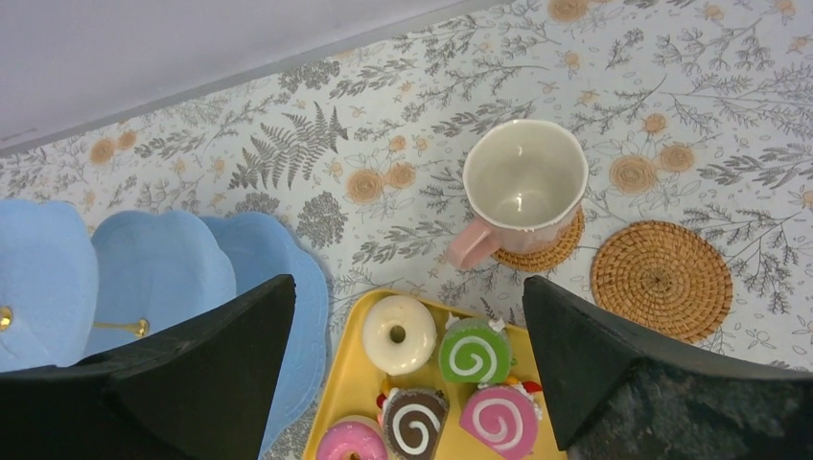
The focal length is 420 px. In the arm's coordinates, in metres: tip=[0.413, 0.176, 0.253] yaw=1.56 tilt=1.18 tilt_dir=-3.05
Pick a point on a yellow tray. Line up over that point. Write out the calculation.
Yellow tray: pixel (354, 379)
Going straight down, the gripper lands at: (471, 326)
Gap right in the image ≈ -0.116 m
Gap up in the image ≈ -0.043 m
Image right, in the arm's axes = (cos(yaw), sin(yaw)) = (cos(1.56), sin(1.56)) = (0.011, 1.000)
Image up, in the arm's axes = (-sin(yaw), cos(yaw)) = (-1.000, 0.011)
Move = gap right * image right + gap up * image up = -0.116 * (0.011, 1.000) + (-0.043) * (-1.000, 0.011) = (0.042, -0.116) m
Target = tip + move = (0.413, 0.176) + (0.042, -0.116) = (0.455, 0.060) m
Length of the move = sqrt(0.042^2 + (-0.116)^2) = 0.123 m
Lined up before the move (within 0.02 m)? 0.123 >= 0.02, so no
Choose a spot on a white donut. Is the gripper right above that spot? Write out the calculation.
White donut: pixel (399, 313)
Going straight down, the gripper lands at: (471, 326)
Gap right in the image ≈ -0.064 m
Gap up in the image ≈ 0.013 m
Image right, in the arm's axes = (cos(yaw), sin(yaw)) = (cos(1.56), sin(1.56)) = (0.011, 1.000)
Image up, in the arm's axes = (-sin(yaw), cos(yaw)) = (-1.000, 0.011)
Move = gap right * image right + gap up * image up = -0.064 * (0.011, 1.000) + 0.013 * (-1.000, 0.011) = (-0.014, -0.064) m
Target = tip + move = (0.413, 0.176) + (-0.014, -0.064) = (0.399, 0.112) m
Length of the move = sqrt((-0.014)^2 + (-0.064)^2) = 0.066 m
Lined up (within 0.02 m)? 0.066 >= 0.02, so no
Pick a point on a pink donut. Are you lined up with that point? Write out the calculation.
Pink donut: pixel (354, 436)
Going straight down, the gripper lands at: (471, 326)
Gap right in the image ≈ -0.102 m
Gap up in the image ≈ -0.088 m
Image right, in the arm's axes = (cos(yaw), sin(yaw)) = (cos(1.56), sin(1.56)) = (0.011, 1.000)
Image up, in the arm's axes = (-sin(yaw), cos(yaw)) = (-1.000, 0.011)
Move = gap right * image right + gap up * image up = -0.102 * (0.011, 1.000) + (-0.088) * (-1.000, 0.011) = (0.087, -0.103) m
Target = tip + move = (0.413, 0.176) + (0.087, -0.103) = (0.500, 0.073) m
Length of the move = sqrt(0.087^2 + (-0.103)^2) = 0.135 m
Lined up (within 0.02 m)? 0.135 >= 0.02, so no
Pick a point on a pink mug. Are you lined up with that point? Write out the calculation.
Pink mug: pixel (526, 172)
Going straight down, the gripper lands at: (471, 326)
Gap right in the image ≈ 0.054 m
Gap up in the image ≈ 0.125 m
Image right, in the arm's axes = (cos(yaw), sin(yaw)) = (cos(1.56), sin(1.56)) = (0.011, 1.000)
Image up, in the arm's axes = (-sin(yaw), cos(yaw)) = (-1.000, 0.011)
Move = gap right * image right + gap up * image up = 0.054 * (0.011, 1.000) + 0.125 * (-1.000, 0.011) = (-0.124, 0.055) m
Target = tip + move = (0.413, 0.176) + (-0.124, 0.055) = (0.289, 0.231) m
Length of the move = sqrt((-0.124)^2 + 0.055^2) = 0.136 m
Lined up (within 0.02 m)? 0.136 >= 0.02, so no
